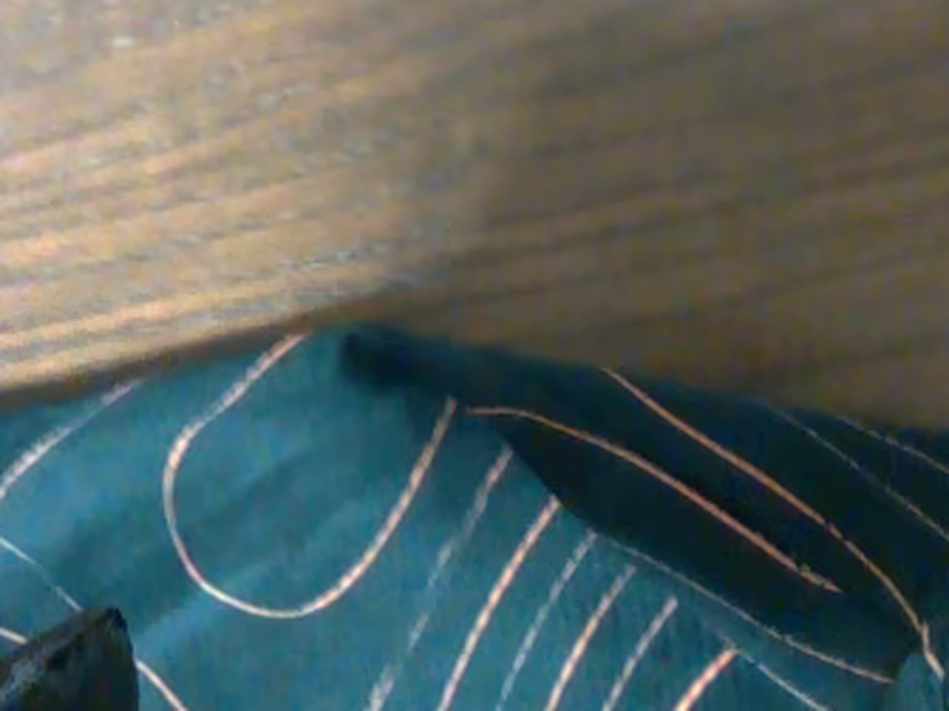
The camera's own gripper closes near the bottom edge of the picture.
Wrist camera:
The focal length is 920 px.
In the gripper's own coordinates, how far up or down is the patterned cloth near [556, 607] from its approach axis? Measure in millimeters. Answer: 24 mm down
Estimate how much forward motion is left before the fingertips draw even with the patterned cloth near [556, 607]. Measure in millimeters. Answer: 39 mm
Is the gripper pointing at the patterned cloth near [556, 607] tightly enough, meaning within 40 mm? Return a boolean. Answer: True
